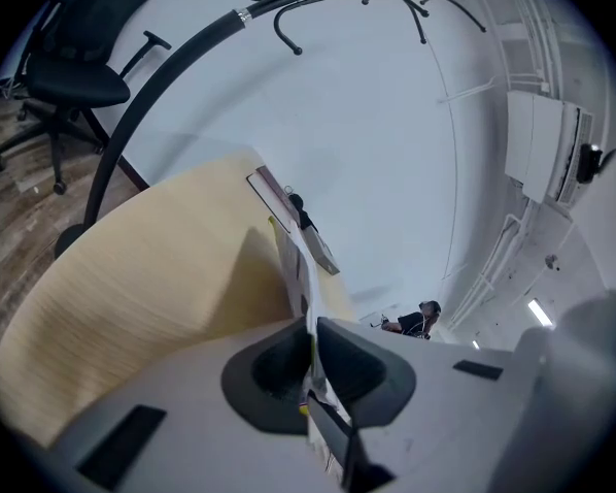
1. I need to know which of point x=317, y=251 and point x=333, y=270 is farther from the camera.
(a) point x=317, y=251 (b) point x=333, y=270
b
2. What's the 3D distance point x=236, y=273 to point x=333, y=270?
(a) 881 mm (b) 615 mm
b
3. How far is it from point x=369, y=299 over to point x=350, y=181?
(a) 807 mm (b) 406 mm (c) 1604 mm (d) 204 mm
c
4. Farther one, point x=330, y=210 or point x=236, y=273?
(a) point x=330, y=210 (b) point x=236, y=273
a
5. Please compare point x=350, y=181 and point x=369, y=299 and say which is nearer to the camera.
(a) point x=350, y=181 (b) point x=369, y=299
a
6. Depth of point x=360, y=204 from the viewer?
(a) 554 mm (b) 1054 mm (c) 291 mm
b
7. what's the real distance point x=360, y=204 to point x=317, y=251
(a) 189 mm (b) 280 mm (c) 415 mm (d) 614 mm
d
